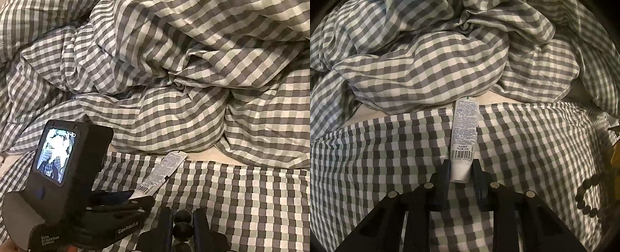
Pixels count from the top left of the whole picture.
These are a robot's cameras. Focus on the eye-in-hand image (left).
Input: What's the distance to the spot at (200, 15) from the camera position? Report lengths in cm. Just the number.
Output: 23.0
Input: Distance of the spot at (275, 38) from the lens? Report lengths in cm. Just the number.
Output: 21.2
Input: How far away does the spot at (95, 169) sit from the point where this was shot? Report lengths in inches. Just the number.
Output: 6.6
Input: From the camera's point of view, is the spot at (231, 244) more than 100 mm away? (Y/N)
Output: Y
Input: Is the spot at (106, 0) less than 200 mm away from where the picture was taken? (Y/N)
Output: N
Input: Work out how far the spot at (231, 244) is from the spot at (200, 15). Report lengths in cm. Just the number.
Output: 26.3
